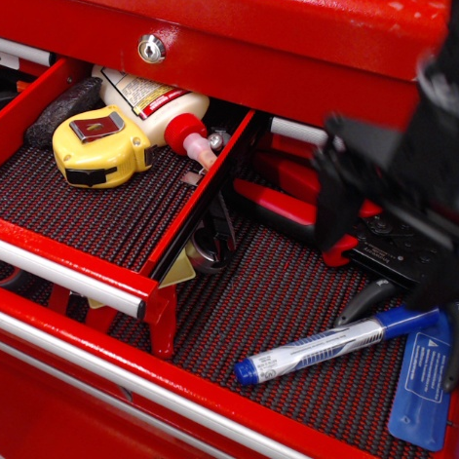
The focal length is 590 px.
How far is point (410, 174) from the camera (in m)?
0.245
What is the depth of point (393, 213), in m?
0.270
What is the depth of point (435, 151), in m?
0.232
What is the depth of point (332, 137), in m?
0.276
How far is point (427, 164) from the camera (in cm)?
23.7
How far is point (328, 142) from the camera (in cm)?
27.9
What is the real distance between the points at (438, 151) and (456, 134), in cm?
1.1
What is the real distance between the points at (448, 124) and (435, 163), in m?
0.018
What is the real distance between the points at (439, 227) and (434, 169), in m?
0.033
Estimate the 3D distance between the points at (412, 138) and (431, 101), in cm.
2.5
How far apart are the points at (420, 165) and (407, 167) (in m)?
0.006
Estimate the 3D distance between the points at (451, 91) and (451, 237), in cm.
7.1
